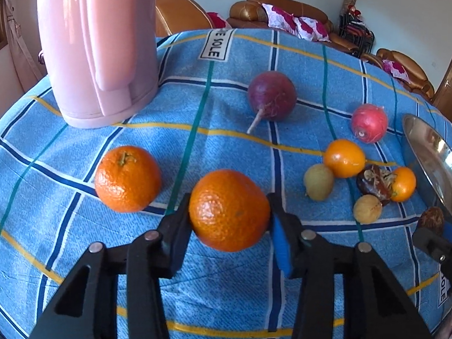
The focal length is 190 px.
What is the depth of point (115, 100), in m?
0.16
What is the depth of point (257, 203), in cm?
9.5
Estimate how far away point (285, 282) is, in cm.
9.9
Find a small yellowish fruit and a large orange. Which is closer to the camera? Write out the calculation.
Small yellowish fruit: pixel (319, 178), depth ≈ 13.7 cm
Large orange: pixel (229, 209), depth ≈ 8.7 cm
Compare the depths: 8.7 < 13.7
Answer: large orange
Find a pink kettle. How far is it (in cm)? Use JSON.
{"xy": [93, 19], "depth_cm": 6.5}
